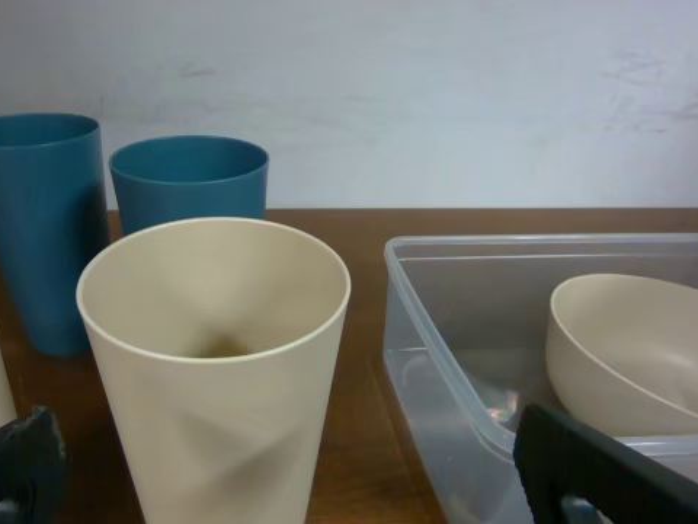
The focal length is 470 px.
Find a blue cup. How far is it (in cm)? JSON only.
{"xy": [29, 157], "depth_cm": 27.9}
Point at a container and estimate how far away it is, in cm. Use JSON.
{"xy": [473, 284], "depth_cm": 35.9}
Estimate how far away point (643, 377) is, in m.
0.366
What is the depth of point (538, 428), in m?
0.088
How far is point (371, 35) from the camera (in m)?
0.559
